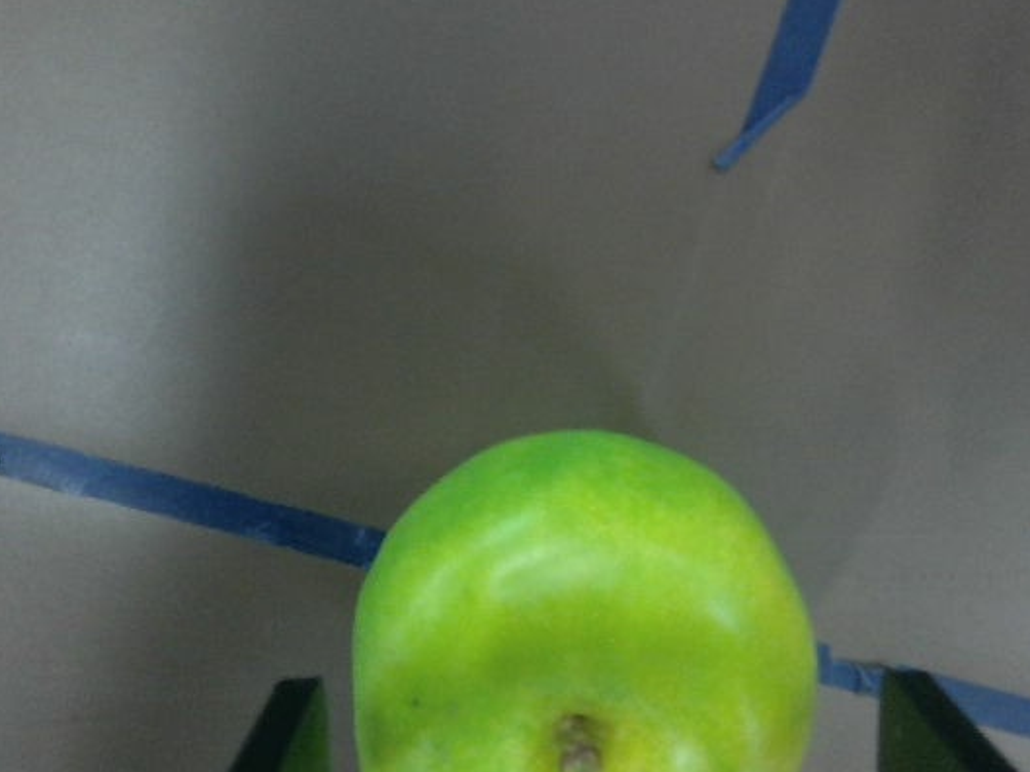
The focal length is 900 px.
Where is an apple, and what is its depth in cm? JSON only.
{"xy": [584, 640], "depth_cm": 13.6}
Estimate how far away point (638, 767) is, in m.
0.139
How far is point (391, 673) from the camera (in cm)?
14.2
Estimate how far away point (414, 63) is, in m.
0.176
